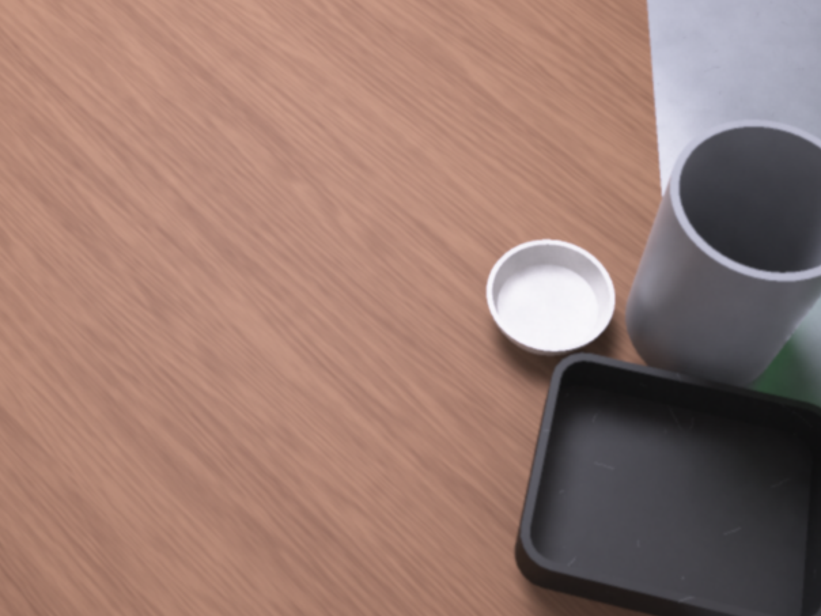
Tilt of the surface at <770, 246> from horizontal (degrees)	89
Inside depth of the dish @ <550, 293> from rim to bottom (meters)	0.012
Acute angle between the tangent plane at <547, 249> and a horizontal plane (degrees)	72
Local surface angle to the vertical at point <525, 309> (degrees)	90
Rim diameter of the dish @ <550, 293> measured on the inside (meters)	0.053
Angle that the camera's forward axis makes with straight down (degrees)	29
